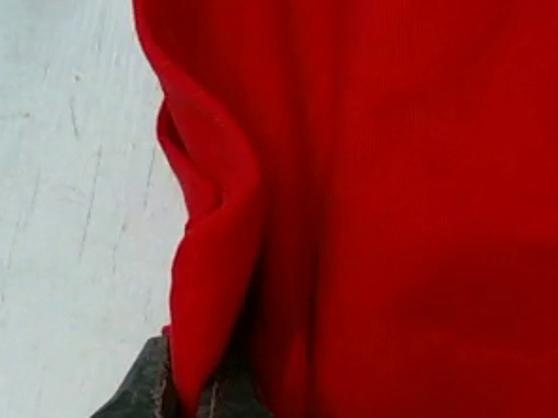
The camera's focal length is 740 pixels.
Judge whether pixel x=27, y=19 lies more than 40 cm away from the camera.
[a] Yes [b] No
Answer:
[b]
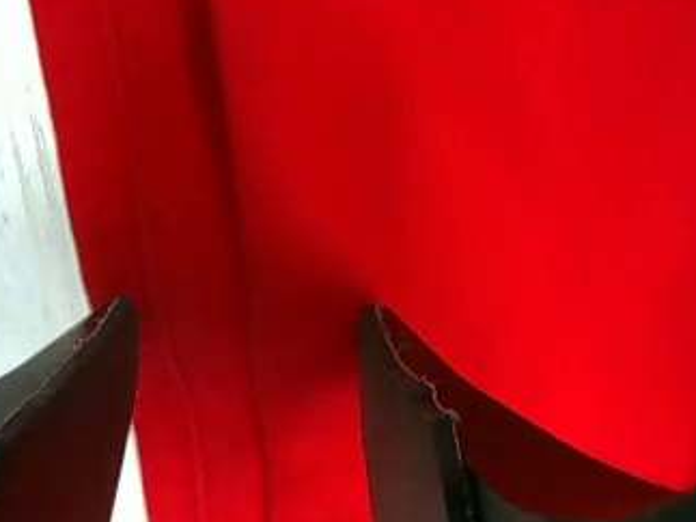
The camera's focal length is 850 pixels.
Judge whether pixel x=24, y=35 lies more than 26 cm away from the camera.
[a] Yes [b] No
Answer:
[b]
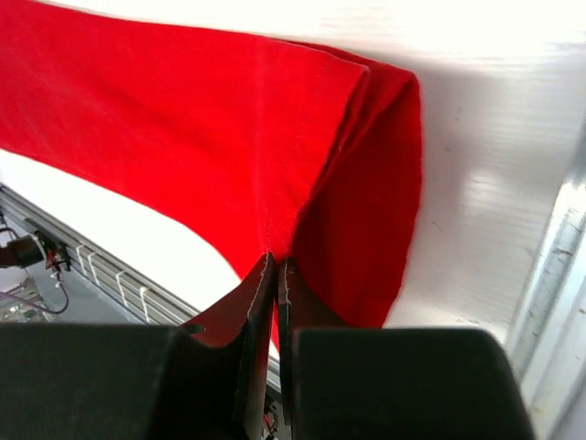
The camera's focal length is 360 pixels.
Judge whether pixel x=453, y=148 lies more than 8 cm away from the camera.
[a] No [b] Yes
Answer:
[b]
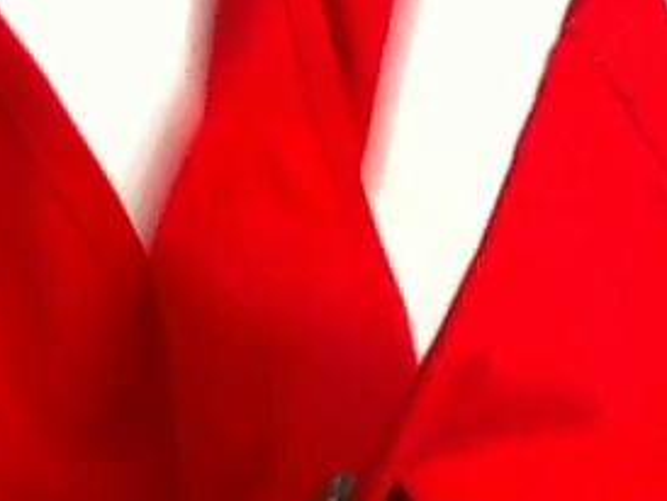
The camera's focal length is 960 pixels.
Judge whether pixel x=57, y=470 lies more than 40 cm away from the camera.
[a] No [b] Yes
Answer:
[a]
